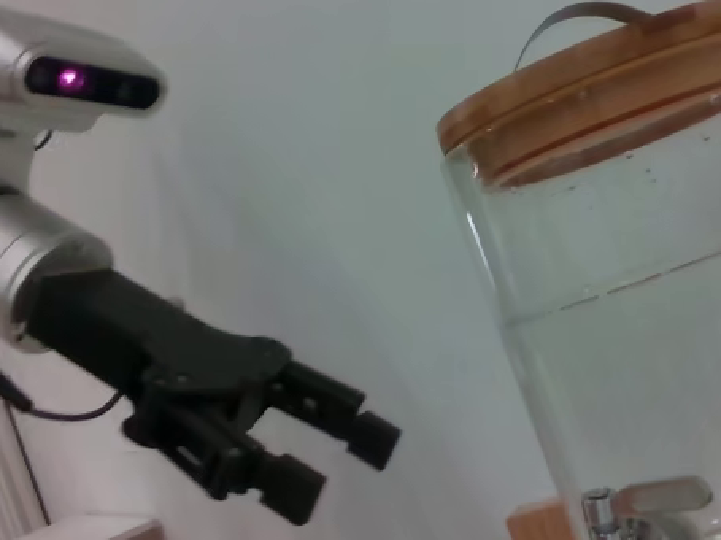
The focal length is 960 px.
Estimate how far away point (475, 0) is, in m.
0.69
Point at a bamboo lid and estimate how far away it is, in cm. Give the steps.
Position in the image: (661, 72)
Endpoints: (590, 38), (635, 147)
Size in the image = sqrt((635 - 590)^2 + (147 - 38)^2) = 118 px
True size: about 4.3 cm
Distance = focal length * true size / size in the image = 960 * 4.3 / 118 = 35.0 cm
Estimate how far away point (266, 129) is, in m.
0.91
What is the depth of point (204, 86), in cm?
95.9
